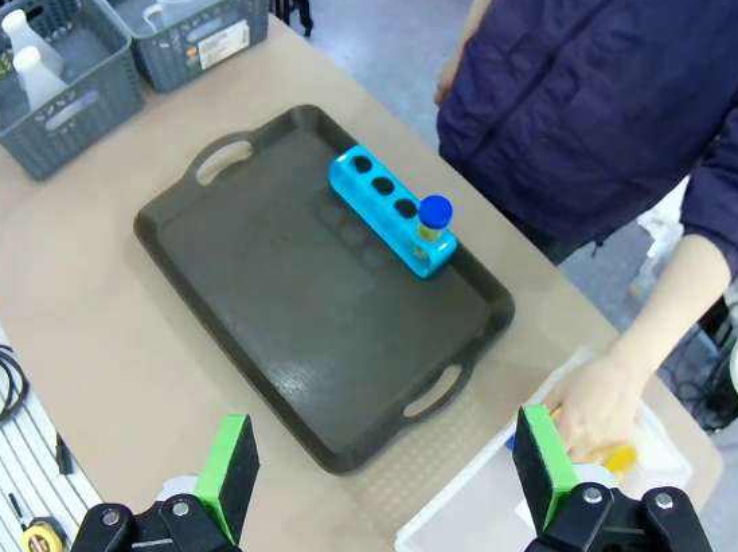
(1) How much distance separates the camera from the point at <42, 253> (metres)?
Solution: 0.541
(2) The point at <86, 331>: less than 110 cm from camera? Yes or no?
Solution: Yes
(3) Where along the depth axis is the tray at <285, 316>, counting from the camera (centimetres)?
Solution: 53.9
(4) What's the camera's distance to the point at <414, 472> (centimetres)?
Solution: 49.5
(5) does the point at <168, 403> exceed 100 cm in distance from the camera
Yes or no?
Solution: No
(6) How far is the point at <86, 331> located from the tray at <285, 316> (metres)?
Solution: 0.245
